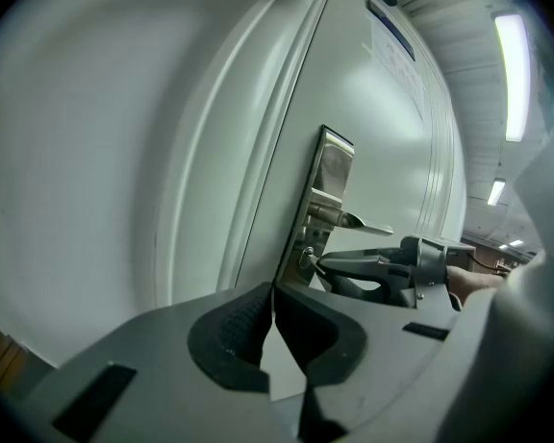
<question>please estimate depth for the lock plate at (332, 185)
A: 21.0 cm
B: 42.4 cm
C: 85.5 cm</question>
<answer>A</answer>
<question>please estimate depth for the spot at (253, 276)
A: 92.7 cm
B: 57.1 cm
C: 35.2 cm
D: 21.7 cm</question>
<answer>D</answer>
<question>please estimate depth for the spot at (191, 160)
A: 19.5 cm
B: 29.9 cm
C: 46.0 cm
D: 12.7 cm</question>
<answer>D</answer>
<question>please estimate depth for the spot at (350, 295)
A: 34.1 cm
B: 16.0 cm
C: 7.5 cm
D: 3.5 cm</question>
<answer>B</answer>
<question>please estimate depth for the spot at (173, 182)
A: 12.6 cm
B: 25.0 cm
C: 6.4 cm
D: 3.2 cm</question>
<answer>A</answer>
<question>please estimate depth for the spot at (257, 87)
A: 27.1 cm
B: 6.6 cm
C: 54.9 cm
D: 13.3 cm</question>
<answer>D</answer>
